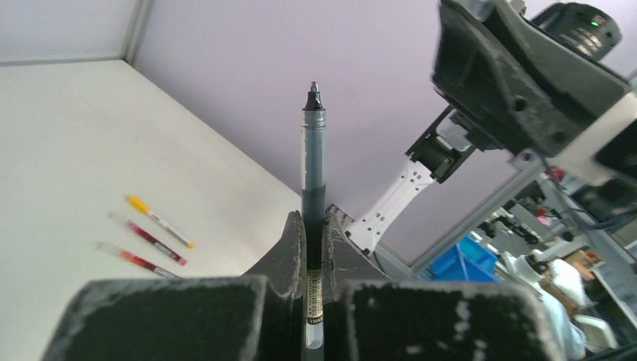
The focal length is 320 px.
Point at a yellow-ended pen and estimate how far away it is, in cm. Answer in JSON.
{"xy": [136, 202], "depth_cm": 56.6}
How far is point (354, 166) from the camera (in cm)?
87.3
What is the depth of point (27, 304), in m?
0.38
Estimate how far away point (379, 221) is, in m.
0.58
